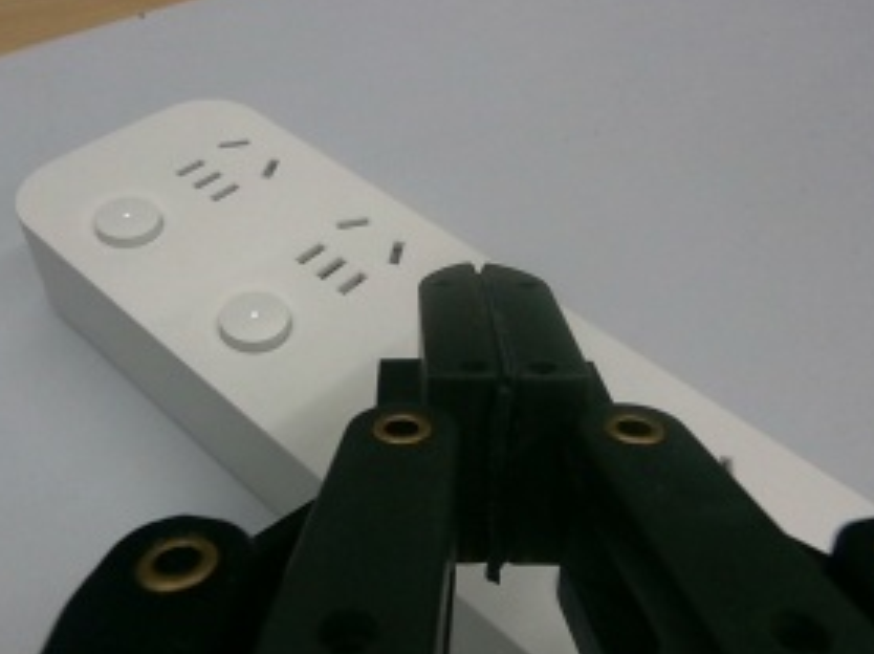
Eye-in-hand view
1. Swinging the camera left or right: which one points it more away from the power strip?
right
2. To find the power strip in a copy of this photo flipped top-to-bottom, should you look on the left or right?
left
